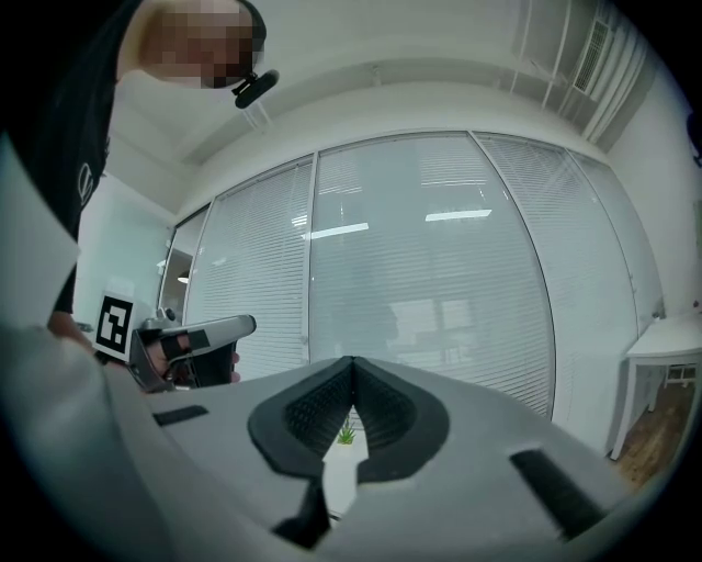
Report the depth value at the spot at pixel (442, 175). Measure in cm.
74.2 cm
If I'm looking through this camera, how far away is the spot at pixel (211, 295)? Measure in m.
0.918 m
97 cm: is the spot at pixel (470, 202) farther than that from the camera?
no
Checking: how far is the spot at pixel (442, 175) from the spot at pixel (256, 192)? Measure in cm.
128.7 cm
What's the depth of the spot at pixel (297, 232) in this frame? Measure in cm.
85.8 cm
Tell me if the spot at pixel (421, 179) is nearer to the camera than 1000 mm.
yes
